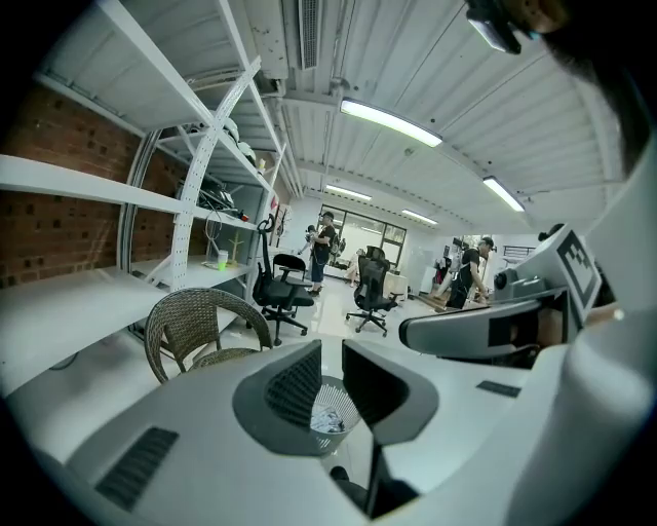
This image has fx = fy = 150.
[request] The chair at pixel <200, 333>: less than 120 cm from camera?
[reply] yep
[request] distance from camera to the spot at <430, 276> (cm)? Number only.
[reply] 500.8
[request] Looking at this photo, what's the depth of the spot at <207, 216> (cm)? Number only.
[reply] 69.8
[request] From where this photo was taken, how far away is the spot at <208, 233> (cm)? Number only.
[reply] 145.9
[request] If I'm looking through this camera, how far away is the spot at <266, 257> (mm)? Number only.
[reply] 1227
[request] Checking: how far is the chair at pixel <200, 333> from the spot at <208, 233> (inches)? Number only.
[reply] 53.7
